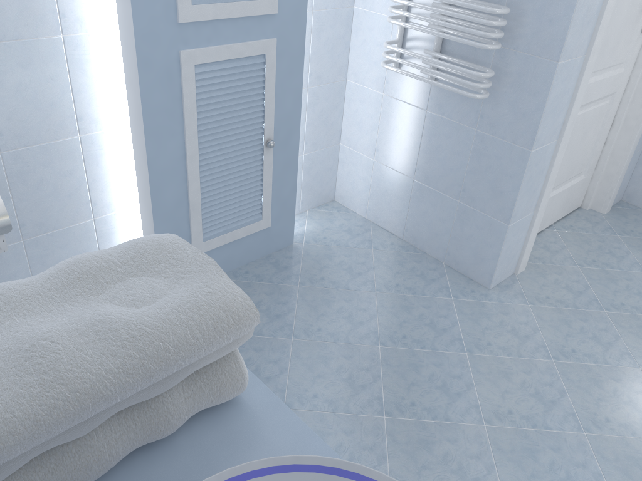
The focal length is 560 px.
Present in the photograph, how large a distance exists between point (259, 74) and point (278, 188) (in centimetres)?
53

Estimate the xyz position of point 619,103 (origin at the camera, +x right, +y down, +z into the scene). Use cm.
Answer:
(154, -71, 287)

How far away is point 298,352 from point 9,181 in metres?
1.14

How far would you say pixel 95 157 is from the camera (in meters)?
1.99

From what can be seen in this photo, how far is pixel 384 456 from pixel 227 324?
1279mm

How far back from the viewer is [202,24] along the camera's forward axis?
1822mm

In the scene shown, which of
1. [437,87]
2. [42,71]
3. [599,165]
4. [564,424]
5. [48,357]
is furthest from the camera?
[599,165]

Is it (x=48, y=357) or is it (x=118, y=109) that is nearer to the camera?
(x=48, y=357)

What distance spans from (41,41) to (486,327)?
188 cm

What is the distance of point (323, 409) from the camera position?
184 cm

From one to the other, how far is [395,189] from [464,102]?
0.59 metres

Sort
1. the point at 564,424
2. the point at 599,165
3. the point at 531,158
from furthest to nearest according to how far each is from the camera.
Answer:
the point at 599,165
the point at 531,158
the point at 564,424

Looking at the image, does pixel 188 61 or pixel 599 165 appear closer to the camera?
pixel 188 61

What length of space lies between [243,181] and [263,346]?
0.67 m

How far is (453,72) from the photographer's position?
7.21 feet

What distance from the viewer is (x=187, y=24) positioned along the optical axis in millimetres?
1786

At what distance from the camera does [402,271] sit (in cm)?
254

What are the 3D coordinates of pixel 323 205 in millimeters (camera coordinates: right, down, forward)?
(15, -188, 2998)

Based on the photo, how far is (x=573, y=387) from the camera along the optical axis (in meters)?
2.01

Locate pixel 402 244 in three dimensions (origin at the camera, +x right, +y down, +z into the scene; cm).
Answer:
(40, 2, 273)

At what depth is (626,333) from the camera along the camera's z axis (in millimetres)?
2290

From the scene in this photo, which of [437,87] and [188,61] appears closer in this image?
[188,61]

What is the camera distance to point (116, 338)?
55 cm
